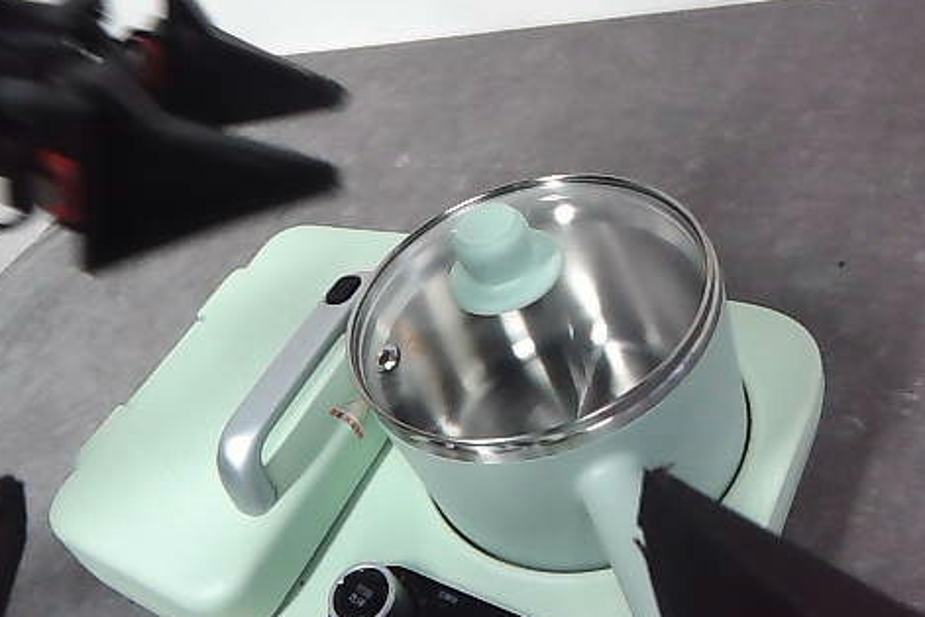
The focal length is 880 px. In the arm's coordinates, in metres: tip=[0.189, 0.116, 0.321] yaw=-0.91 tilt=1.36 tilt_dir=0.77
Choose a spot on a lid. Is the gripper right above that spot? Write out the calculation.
Lid: pixel (537, 317)
Where the gripper would land: below the picture
Offset right in the picture ≈ 0.022 m
Offset up in the picture ≈ 0.204 m
Picture right, in the arm's axes = (cos(yaw), sin(yaw)) = (cos(-0.91), sin(-0.91)) = (0.614, -0.790)
Picture up, in the arm's axes = (-sin(yaw), cos(yaw)) = (0.790, 0.614)
Move = offset right · picture right + offset up · picture up = 0.022 · (0.614, -0.790) + 0.204 · (0.790, 0.614) = (0.175, 0.108) m
Goal = tip + move = (0.189, 0.116) + (0.175, 0.108) = (0.364, 0.224) m
Distance to move = √(0.175² + 0.108²) = 0.206 m
Lined up (within 0.02 m)? 0.206 ≥ 0.02, so no
